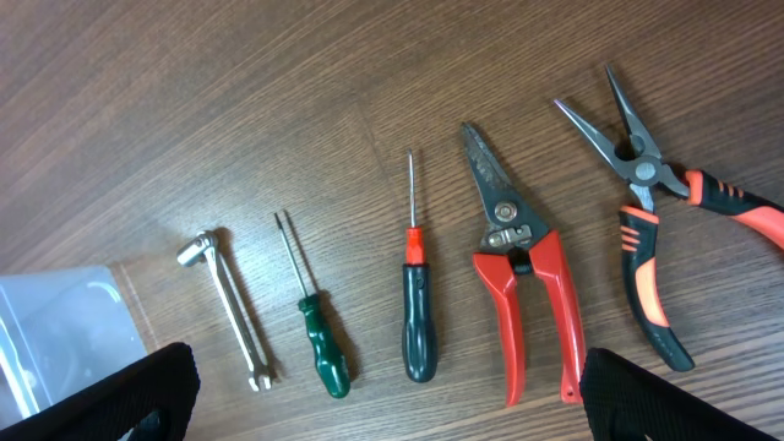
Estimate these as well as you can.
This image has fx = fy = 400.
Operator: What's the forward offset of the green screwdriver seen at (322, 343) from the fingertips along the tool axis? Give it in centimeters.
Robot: About 14.1 cm
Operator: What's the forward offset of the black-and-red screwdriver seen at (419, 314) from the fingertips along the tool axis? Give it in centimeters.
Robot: About 12.8 cm
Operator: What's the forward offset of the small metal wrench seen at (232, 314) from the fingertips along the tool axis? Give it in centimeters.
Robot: About 17.3 cm
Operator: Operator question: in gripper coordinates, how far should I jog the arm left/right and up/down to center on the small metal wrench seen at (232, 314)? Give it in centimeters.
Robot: 12.0 cm left and 12.1 cm down
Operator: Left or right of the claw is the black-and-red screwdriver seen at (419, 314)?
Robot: Right
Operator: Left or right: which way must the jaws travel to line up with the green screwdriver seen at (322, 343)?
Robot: Left
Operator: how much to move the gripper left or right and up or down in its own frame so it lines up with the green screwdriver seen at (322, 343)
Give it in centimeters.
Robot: 4.6 cm left and 12.0 cm down
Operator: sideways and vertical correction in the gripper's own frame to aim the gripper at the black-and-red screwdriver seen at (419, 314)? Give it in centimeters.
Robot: 1.9 cm right and 8.4 cm down
